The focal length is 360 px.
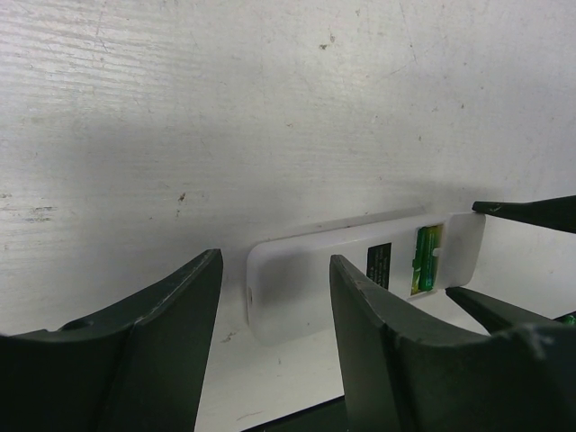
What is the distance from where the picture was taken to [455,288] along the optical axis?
22.0cm

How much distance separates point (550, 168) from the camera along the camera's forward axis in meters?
0.287

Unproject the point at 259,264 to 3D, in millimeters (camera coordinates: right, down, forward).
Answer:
(-13, 21, 171)

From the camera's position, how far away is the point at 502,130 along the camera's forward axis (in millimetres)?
246

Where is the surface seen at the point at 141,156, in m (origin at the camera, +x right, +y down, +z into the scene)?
(-0.059, -0.026, 0.144)

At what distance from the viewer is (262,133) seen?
0.543 feet

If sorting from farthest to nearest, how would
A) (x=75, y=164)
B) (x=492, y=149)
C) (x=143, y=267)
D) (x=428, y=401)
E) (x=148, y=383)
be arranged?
(x=492, y=149) → (x=143, y=267) → (x=75, y=164) → (x=148, y=383) → (x=428, y=401)

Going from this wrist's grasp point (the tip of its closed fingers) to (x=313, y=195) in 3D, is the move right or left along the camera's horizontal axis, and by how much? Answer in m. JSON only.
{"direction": "right", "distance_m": 0.019}

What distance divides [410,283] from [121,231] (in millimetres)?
163

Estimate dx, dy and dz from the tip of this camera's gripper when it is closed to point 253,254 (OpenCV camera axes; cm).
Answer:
(-1.1, 0.0, 2.5)

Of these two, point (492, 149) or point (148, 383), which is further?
point (492, 149)

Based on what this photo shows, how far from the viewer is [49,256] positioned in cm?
13.8

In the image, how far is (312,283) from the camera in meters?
0.182

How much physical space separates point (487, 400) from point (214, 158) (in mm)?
140

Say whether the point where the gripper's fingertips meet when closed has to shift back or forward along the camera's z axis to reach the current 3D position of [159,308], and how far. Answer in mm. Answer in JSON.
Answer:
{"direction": "back", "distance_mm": 63}

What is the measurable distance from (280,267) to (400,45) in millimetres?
134

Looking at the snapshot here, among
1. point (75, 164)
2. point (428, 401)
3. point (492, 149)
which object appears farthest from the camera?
point (492, 149)

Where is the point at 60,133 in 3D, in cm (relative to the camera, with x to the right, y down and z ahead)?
(-8.3, -3.2, 13.0)

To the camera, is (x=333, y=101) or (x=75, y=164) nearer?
(x=75, y=164)

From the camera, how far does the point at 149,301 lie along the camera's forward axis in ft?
0.301

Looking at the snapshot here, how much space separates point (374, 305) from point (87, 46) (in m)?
0.132

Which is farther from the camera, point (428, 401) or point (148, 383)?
point (148, 383)

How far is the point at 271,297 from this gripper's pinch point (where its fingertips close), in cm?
3.5

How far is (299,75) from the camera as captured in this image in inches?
6.55

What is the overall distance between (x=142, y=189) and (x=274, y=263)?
0.227 feet

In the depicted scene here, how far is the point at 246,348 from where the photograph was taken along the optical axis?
7.60 inches

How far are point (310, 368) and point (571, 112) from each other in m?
0.284
